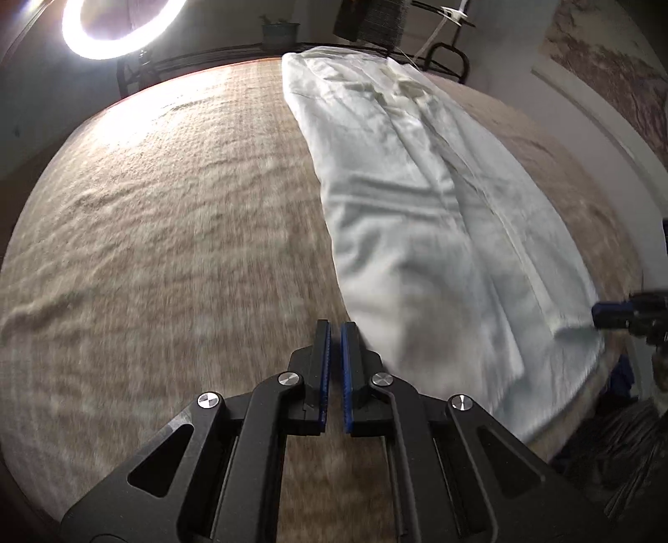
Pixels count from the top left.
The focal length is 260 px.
### What's the depth of the tan blanket located at <167, 234> in this frame?
0.143 meters

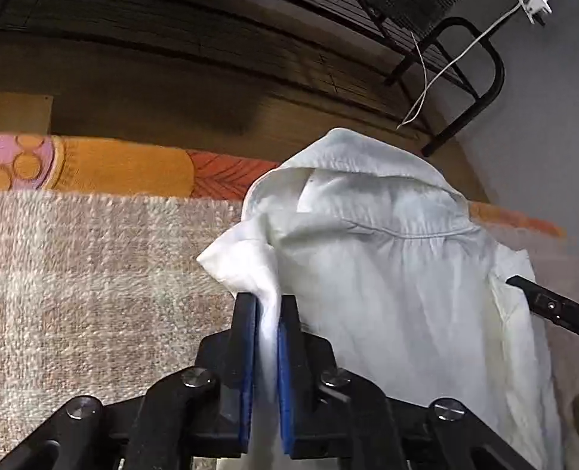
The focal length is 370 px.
### What's the depth of the point at <444, 107> in this frame?
1.329 meters

